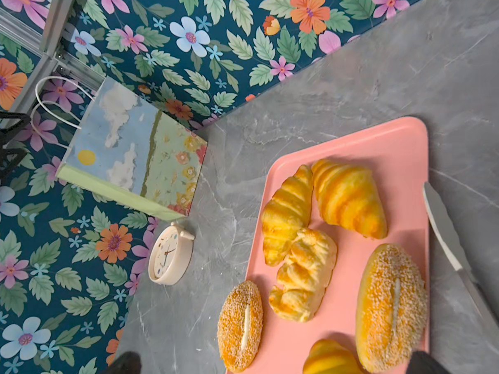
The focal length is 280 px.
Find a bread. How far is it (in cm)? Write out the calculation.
Position in the image: (392, 295)
Opposite edges: (357, 307), (427, 310)
Size in pixels = sqrt((427 - 357)**2 + (310 - 307)**2) = 70 px
Actual size ~ 6.0 cm
Distance from the camera = focal length * actual size / size in pixels = 280 * 6.0 / 70 = 24.0 cm
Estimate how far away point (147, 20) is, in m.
0.598
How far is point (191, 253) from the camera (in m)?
0.619
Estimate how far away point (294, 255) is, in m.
0.351
